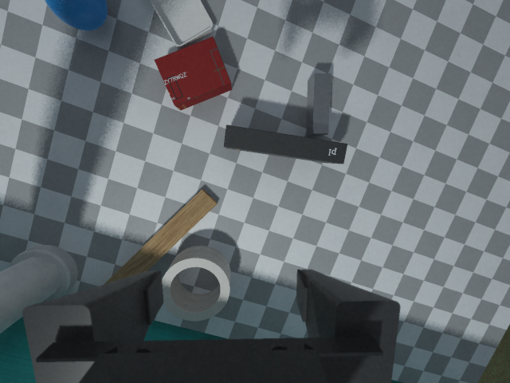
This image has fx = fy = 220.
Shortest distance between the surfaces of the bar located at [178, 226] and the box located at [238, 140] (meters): 0.075
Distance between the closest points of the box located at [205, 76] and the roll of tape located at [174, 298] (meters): 0.220
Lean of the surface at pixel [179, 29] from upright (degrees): 90
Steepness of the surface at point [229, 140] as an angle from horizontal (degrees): 0
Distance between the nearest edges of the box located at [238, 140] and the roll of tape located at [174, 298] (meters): 0.168
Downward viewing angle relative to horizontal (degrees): 80
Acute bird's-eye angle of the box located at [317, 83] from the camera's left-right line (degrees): 90
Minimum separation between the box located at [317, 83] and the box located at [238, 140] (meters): 0.010
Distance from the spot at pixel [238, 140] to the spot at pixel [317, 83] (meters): 0.146
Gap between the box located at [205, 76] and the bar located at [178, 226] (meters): 0.125
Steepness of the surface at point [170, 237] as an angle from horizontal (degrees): 0
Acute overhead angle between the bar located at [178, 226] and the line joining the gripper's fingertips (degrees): 43
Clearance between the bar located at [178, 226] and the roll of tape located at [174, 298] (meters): 0.017
